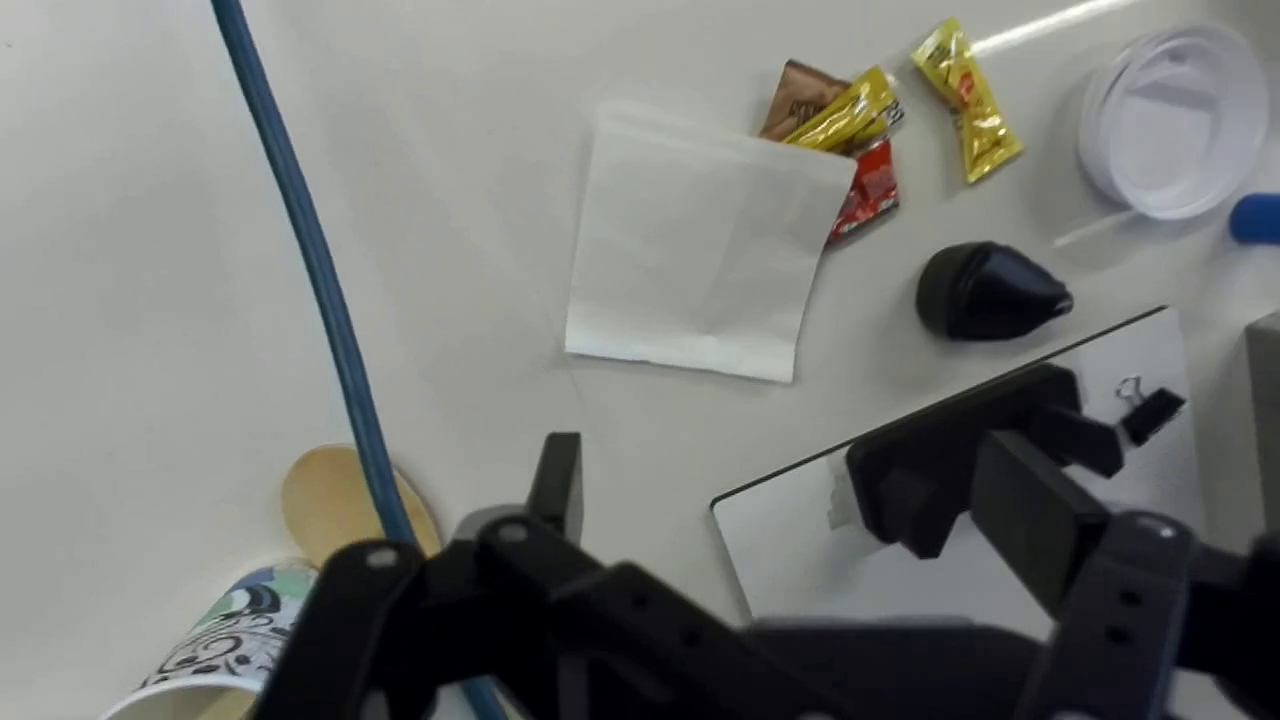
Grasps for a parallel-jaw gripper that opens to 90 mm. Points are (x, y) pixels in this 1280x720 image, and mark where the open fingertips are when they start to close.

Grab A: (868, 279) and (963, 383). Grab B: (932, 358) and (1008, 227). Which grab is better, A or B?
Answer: B

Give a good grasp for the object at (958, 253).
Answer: [[952, 358], [992, 222]]

